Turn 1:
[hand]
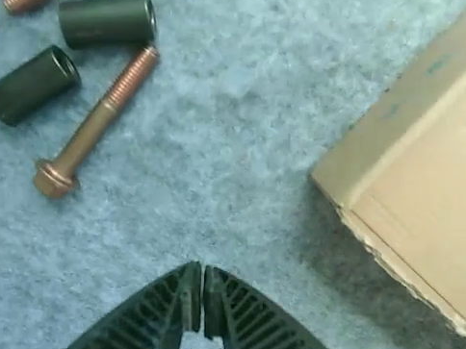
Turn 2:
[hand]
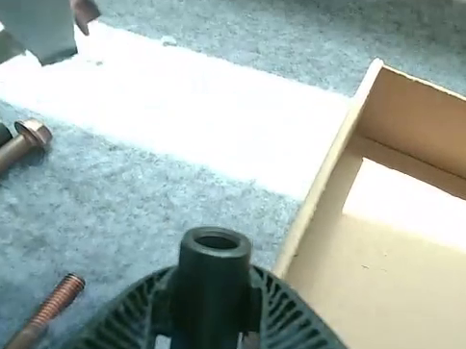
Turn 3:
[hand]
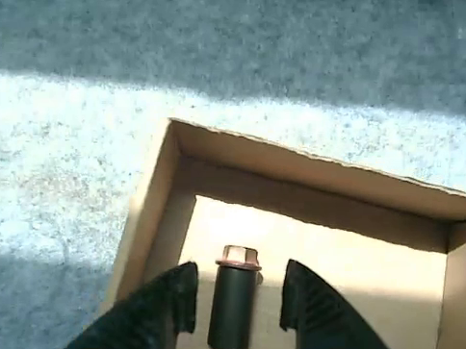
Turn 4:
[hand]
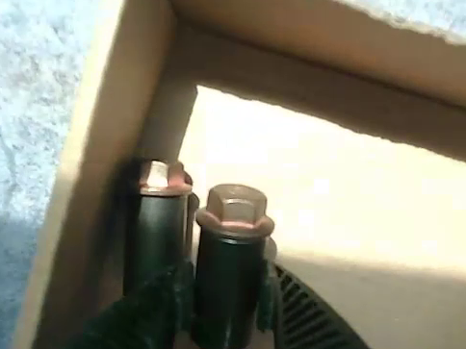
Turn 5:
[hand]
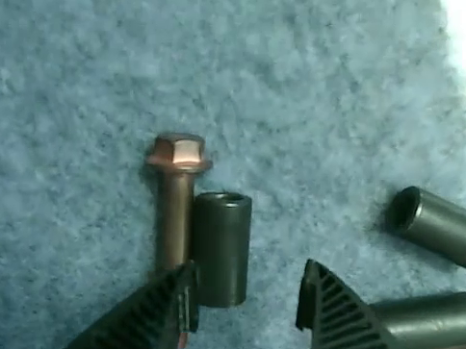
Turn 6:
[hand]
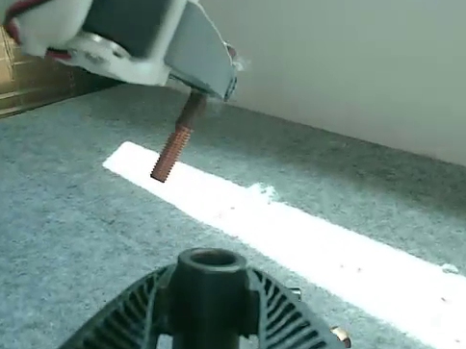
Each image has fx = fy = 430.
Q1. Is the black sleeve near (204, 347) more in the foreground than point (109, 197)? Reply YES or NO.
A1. YES.

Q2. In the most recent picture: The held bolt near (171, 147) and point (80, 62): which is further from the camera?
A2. The held bolt near (171, 147).

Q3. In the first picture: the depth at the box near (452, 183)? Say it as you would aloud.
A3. Twenty centimetres.

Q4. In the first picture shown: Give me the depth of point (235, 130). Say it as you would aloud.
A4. Nineteen centimetres.

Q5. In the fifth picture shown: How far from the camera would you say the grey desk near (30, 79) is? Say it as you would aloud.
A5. Fourteen centimetres.

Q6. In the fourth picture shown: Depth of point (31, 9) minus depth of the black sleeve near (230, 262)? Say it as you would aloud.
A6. Three centimetres.

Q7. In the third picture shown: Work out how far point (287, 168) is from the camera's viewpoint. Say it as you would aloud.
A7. Nineteen centimetres.

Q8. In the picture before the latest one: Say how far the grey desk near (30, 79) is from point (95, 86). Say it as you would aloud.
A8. Two centimetres.

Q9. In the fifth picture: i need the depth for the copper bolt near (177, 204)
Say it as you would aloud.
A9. Fourteen centimetres.

